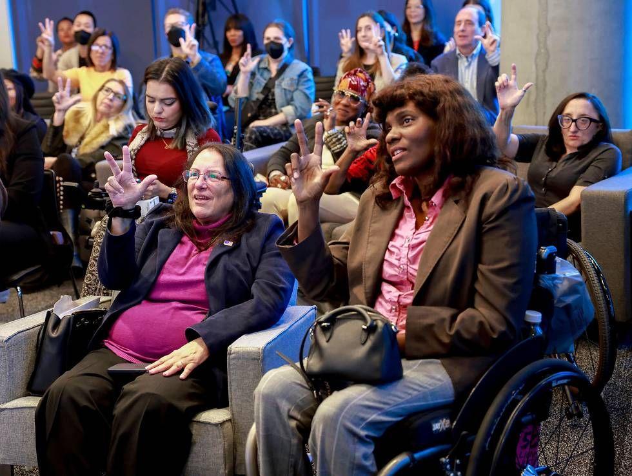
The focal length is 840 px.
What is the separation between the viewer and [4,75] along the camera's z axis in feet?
18.2

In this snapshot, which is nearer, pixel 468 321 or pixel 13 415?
pixel 468 321

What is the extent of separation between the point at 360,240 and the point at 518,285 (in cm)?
47

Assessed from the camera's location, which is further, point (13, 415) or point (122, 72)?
point (122, 72)

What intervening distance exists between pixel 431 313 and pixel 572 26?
124 inches

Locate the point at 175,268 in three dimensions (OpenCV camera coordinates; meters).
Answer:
(-0.44, 0.10, 2.65)

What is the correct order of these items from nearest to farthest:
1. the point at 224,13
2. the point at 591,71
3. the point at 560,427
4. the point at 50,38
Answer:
the point at 560,427
the point at 591,71
the point at 50,38
the point at 224,13

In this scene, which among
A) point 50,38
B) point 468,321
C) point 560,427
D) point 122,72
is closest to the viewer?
point 468,321

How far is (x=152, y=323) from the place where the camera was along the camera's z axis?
255 cm

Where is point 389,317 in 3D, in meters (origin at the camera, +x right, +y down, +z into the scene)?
(0.19, 0.21, 2.18)

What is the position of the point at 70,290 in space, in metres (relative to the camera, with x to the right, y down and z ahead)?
(-1.44, 0.31, 4.95)

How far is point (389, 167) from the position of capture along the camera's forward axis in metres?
2.30

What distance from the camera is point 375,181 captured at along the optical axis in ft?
7.64

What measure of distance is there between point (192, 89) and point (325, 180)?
158 centimetres

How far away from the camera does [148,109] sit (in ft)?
11.8

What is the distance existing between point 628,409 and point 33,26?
28.4 feet

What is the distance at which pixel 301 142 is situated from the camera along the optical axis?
230 cm

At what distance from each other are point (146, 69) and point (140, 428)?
6.22 feet

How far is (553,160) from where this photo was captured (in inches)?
156

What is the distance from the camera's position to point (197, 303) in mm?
2607

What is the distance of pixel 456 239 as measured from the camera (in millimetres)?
2066

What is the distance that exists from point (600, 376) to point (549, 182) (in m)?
1.18
